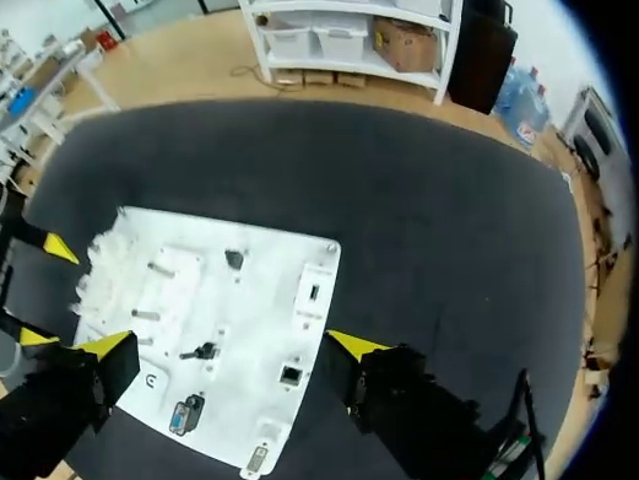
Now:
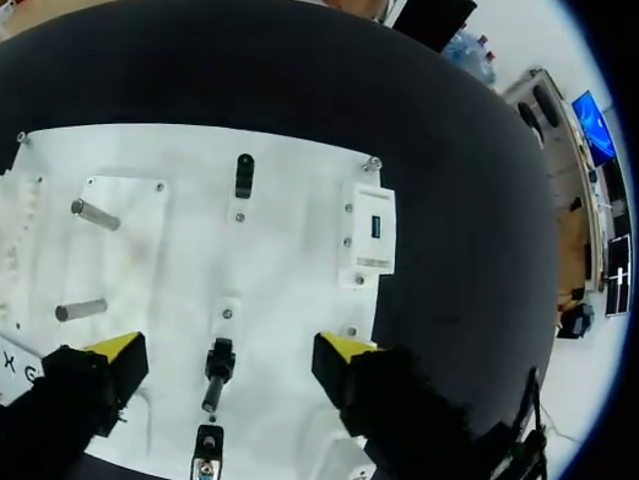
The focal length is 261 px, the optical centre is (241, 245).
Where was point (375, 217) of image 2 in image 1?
[315, 286]
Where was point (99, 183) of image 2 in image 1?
[166, 252]
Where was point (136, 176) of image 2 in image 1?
[187, 250]
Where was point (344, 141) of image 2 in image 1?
[319, 231]
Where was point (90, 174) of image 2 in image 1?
[161, 245]
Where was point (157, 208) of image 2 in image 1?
[195, 270]
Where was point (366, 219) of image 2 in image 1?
[307, 287]
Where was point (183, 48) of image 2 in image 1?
[224, 158]
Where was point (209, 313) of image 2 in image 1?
[213, 330]
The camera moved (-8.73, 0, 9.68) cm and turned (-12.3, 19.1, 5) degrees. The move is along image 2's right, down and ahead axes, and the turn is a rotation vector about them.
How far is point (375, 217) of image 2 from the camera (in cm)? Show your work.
Match in image 1: (315, 286)
Lens distortion: too large to triangulate
Depth ≈ 13.1 cm
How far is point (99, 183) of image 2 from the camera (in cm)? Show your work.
Match in image 1: (166, 252)
Lens distortion: too large to triangulate
Depth ≈ 14.8 cm
